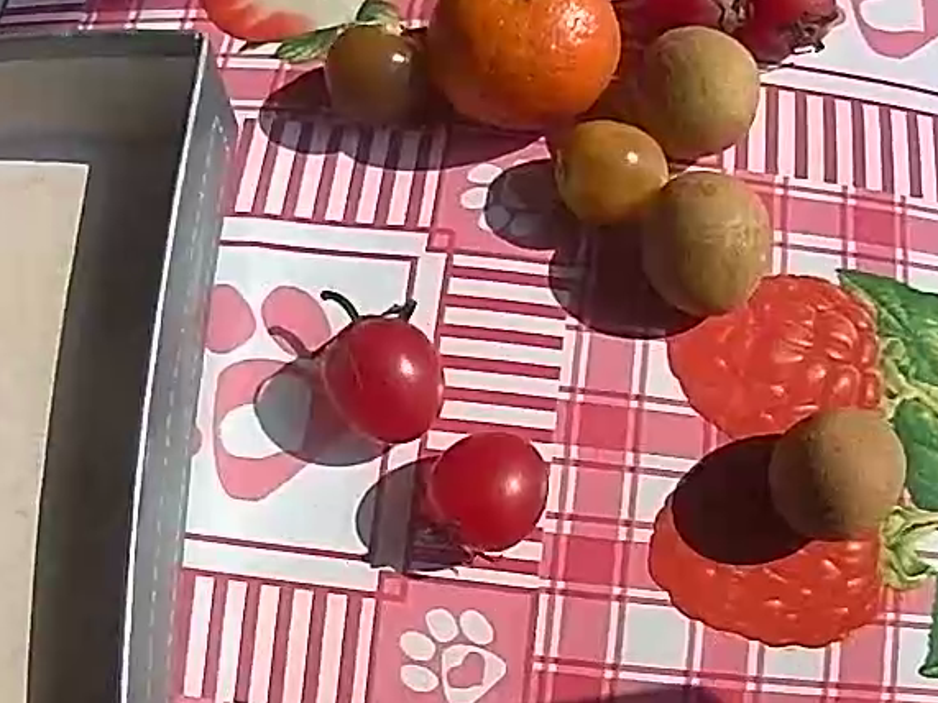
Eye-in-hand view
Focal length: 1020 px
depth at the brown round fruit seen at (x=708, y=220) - 18.4 cm
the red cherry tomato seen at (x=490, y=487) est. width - 2.1 cm
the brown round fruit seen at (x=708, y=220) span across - 2.5 cm
